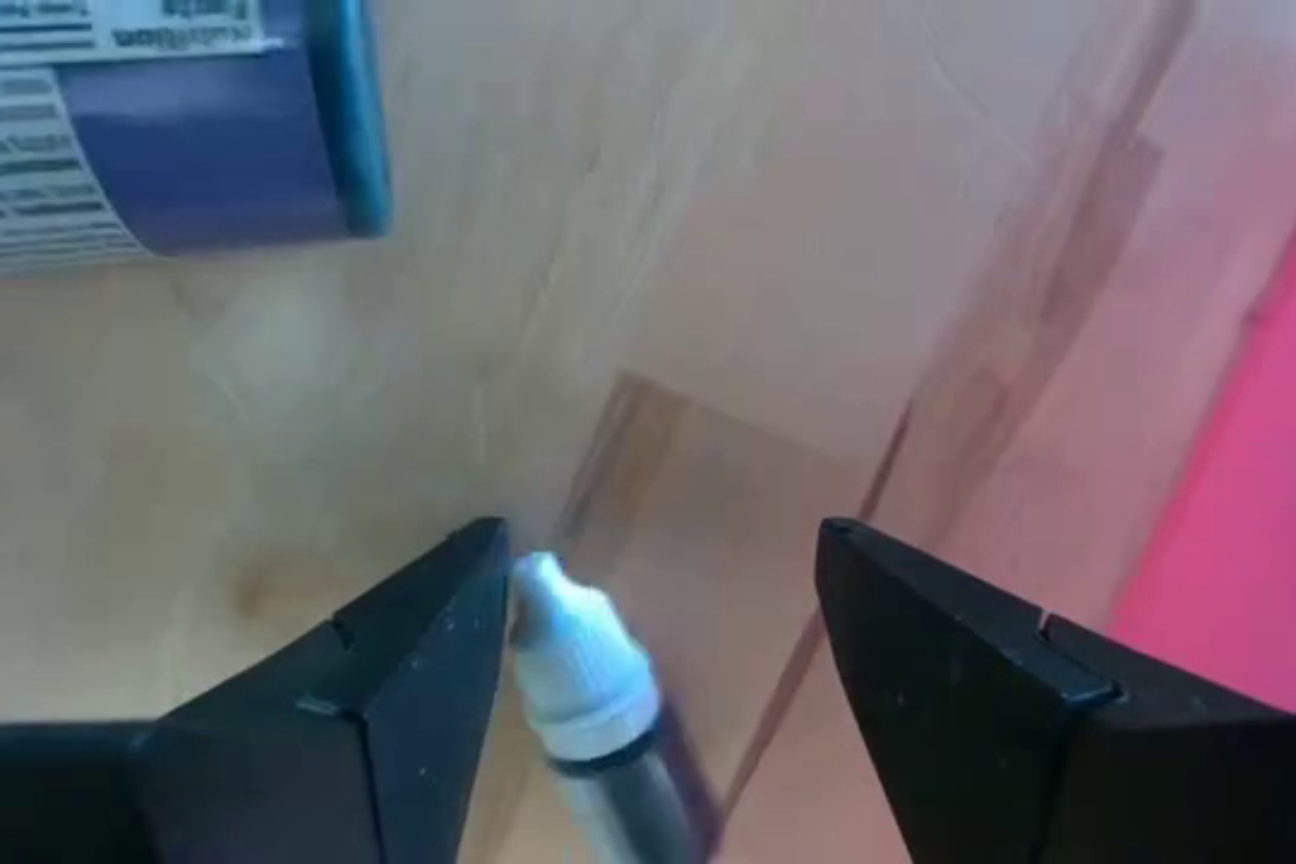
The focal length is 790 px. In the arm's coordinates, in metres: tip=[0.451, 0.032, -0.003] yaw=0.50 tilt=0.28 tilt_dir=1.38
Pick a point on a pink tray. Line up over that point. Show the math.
Pink tray: pixel (1282, 457)
Spot straight below the gripper: (674, 555)
Error right in the image ≈ 0.111 m
Error up in the image ≈ 0.010 m
Image right, in the arm's axes = (cos(yaw), sin(yaw)) = (cos(0.50), sin(0.50)) = (0.878, 0.479)
Image up, in the arm's axes = (-sin(yaw), cos(yaw)) = (-0.479, 0.878)
Move = error right × image right + error up × image up = 0.111 × (0.878, 0.479) + 0.010 × (-0.479, 0.878) = (0.093, 0.062) m
New position = tip + move = (0.451, 0.032) + (0.093, 0.062) = (0.544, 0.094) m
Distance to move = √(0.093² + 0.062²) = 0.112 m
Lined up to begin with (within 0.02 m)? 0.112 ≥ 0.02, so no
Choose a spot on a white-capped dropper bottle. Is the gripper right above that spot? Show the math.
White-capped dropper bottle: pixel (586, 685)
Spot straight below the gripper: (674, 555)
Error right in the image ≈ -0.014 m
Error up in the image ≈ -0.016 m
Image right, in the arm's axes = (cos(yaw), sin(yaw)) = (cos(0.50), sin(0.50)) = (0.878, 0.479)
Image up, in the arm's axes = (-sin(yaw), cos(yaw)) = (-0.479, 0.878)
Move = error right × image right + error up × image up = -0.014 × (0.878, 0.479) + (-0.016) × (-0.479, 0.878) = (-0.005, -0.021) m
New position = tip + move = (0.451, 0.032) + (-0.005, -0.021) = (0.446, 0.011) m
Distance to move = √((-0.005)² + (-0.021)²) = 0.022 m
Lined up (within 0.02 m)? 0.022 ≥ 0.02, so no
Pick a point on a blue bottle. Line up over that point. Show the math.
Blue bottle: pixel (104, 121)
Spot straight below the gripper: (674, 555)
Error right in the image ≈ -0.057 m
Error up in the image ≈ 0.050 m
Image right, in the arm's axes = (cos(yaw), sin(yaw)) = (cos(0.50), sin(0.50)) = (0.878, 0.479)
Image up, in the arm's axes = (-sin(yaw), cos(yaw)) = (-0.479, 0.878)
Move = error right × image right + error up × image up = -0.057 × (0.878, 0.479) + 0.050 × (-0.479, 0.878) = (-0.074, 0.017) m
New position = tip + move = (0.451, 0.032) + (-0.074, 0.017) = (0.377, 0.049) m
Distance to move = √((-0.074)² + 0.017²) = 0.076 m
Lined up to begin with (within 0.02 m)? 0.076 ≥ 0.02, so no
